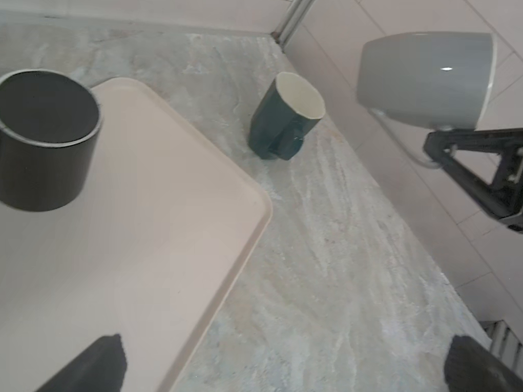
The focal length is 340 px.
the grey mug at (427, 79) forward offset from the gripper tips along the tool axis:
21 cm
the dark green mug at (284, 121) forward separation from fingertips along the tool axis:
38 cm
shift to point the gripper at the grey mug at (427, 79):
12 cm to the right, 2 cm up
